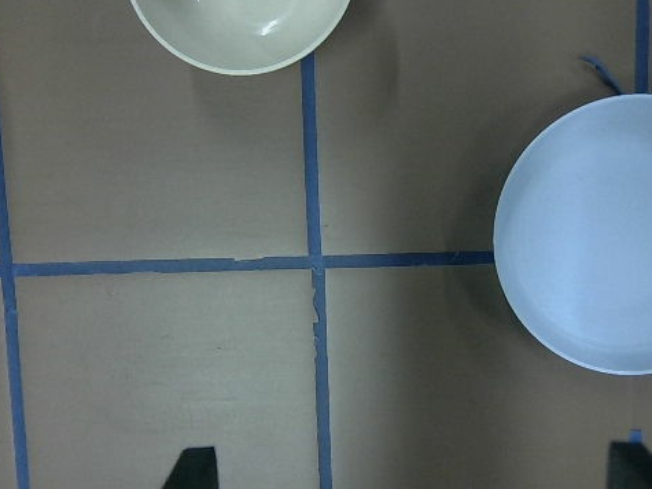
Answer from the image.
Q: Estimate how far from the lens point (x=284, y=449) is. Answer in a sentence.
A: Point (x=284, y=449) sits 0.508 metres from the camera.
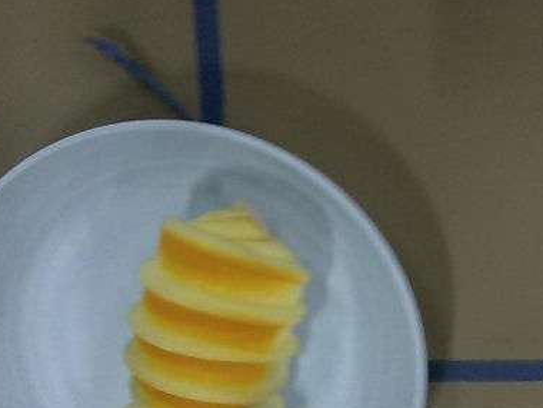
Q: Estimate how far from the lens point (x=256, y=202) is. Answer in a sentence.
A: Point (x=256, y=202) sits 0.263 metres from the camera.
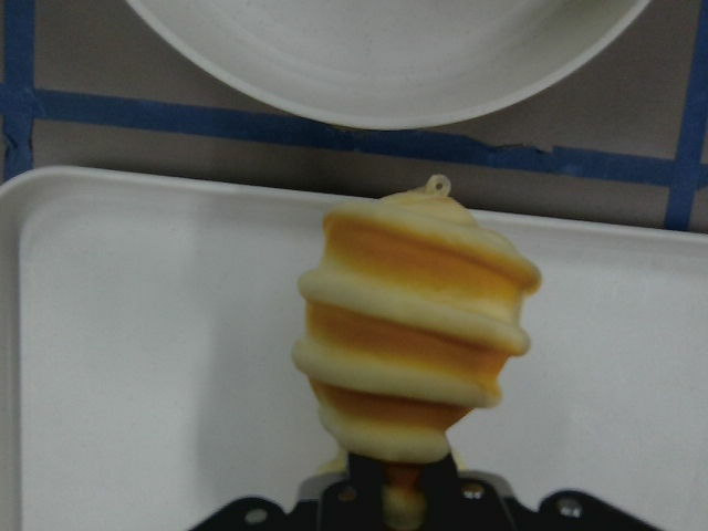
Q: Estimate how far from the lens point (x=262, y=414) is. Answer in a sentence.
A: Point (x=262, y=414) sits 0.195 metres from the camera.
